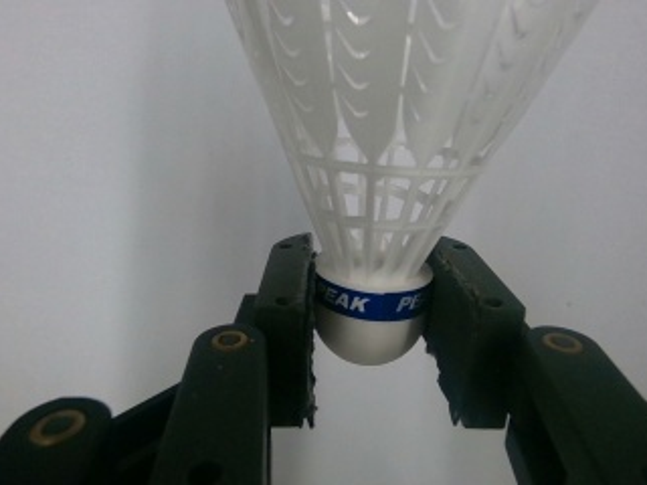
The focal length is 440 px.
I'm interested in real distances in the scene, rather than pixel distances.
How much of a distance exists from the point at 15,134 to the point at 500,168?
274 millimetres

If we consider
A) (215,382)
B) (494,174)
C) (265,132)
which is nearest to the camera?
(215,382)

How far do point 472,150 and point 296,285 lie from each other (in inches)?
1.53

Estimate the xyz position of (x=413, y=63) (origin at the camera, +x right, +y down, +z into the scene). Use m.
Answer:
(0.011, -0.022, 0.054)

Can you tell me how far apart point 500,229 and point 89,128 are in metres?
0.231

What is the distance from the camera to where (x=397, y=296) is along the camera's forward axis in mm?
76

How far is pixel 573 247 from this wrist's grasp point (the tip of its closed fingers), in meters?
0.143

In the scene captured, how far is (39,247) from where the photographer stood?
0.862 feet

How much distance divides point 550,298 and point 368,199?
7.11 inches

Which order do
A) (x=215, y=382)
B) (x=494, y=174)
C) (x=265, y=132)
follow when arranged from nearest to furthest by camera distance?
(x=215, y=382), (x=494, y=174), (x=265, y=132)

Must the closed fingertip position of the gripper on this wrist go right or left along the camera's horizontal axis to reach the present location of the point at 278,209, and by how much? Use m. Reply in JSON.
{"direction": "left", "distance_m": 0.035}

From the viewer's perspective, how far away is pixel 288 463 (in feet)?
0.793

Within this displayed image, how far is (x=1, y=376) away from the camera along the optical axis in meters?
0.274

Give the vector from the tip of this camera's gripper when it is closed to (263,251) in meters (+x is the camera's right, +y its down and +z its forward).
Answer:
(-0.043, -0.003, 0.123)

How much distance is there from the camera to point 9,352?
0.272 m

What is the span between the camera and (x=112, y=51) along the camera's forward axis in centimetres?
24.6

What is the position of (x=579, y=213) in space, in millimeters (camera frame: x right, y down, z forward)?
(121, -14, 205)

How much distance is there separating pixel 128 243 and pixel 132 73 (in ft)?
0.311

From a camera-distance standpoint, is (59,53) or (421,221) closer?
(421,221)

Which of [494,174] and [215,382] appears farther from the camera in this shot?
[494,174]

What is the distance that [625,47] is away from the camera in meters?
0.196

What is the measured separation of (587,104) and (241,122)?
169mm

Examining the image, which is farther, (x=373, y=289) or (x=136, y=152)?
(x=136, y=152)

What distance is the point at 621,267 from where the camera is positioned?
20.3 centimetres

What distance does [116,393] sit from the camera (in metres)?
0.259

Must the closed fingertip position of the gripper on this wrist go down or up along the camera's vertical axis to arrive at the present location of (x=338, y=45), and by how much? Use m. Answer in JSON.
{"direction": "up", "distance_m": 0.032}

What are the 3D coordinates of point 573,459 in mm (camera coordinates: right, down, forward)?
(28, 25, 49)
